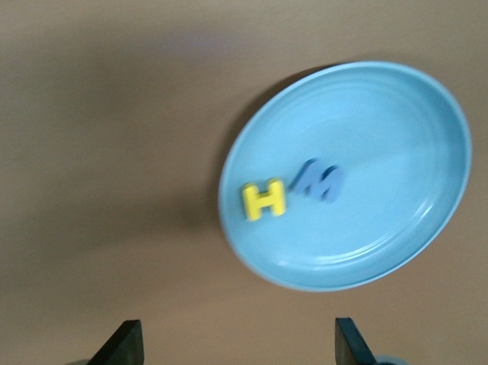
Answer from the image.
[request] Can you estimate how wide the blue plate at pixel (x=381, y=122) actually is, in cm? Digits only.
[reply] 19.5
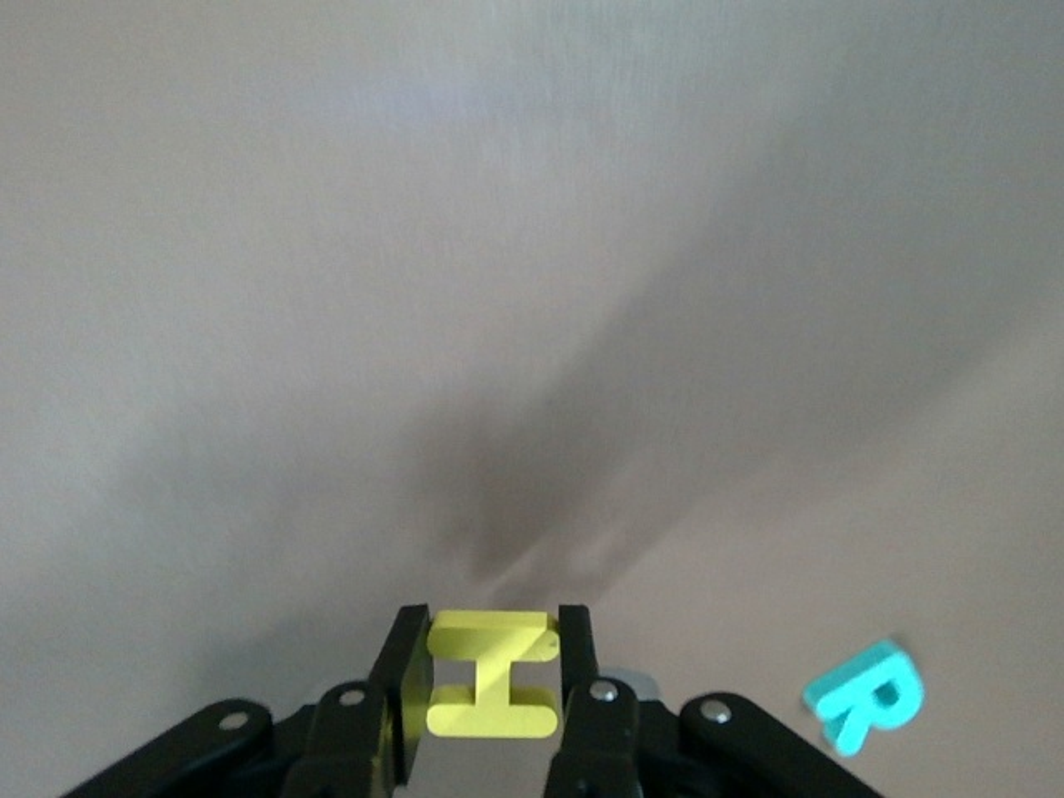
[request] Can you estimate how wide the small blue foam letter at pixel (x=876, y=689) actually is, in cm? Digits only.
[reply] 3.4
